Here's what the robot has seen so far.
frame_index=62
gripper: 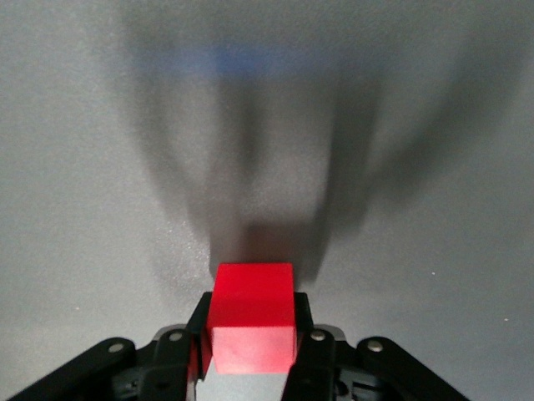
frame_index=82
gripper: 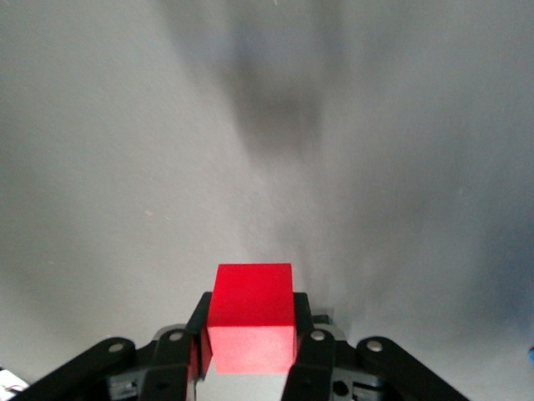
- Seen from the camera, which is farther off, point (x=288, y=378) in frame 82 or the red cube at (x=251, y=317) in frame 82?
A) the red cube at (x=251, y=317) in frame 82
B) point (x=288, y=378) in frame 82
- A) the red cube at (x=251, y=317) in frame 82
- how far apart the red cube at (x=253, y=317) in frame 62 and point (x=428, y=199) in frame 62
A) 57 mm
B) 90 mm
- B) 90 mm
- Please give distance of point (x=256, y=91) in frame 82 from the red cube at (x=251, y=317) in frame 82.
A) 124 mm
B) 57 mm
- A) 124 mm
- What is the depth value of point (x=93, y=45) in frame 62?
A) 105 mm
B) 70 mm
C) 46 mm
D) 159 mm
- A) 105 mm
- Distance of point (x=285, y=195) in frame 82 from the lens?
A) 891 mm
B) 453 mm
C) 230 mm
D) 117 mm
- C) 230 mm
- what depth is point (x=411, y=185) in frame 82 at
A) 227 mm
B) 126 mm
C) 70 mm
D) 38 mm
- A) 227 mm
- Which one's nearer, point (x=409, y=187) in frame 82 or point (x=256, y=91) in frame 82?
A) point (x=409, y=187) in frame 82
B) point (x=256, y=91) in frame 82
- B) point (x=256, y=91) in frame 82
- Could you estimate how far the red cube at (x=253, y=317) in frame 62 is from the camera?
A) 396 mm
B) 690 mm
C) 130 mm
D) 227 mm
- C) 130 mm
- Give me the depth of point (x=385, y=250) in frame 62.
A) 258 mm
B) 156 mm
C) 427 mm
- B) 156 mm
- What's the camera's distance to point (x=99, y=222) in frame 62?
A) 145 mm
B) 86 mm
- A) 145 mm
